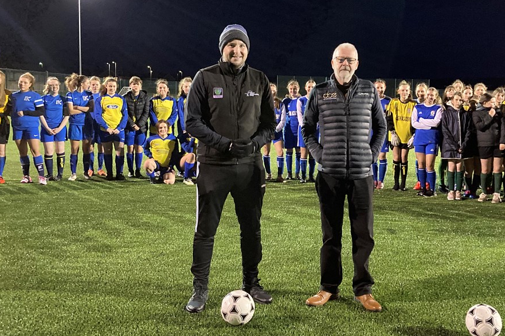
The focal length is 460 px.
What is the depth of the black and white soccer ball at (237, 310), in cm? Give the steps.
Endpoints: (237, 289), (237, 325)
Real span ≈ 26.1 cm
Span in the image = 325 − 289 = 36 px
Depth = focal length × real span ÷ span in the image = 460 × 26.1 ÷ 36 = 333.5 cm
